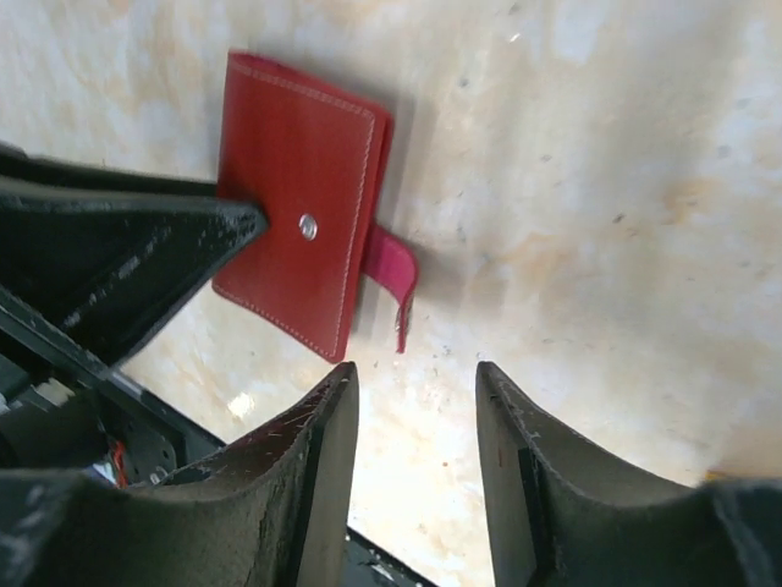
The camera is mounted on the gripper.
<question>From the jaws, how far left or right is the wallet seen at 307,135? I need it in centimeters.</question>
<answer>4.0 cm to the left</answer>
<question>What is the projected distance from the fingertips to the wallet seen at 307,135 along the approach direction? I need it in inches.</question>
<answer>3.3 in</answer>
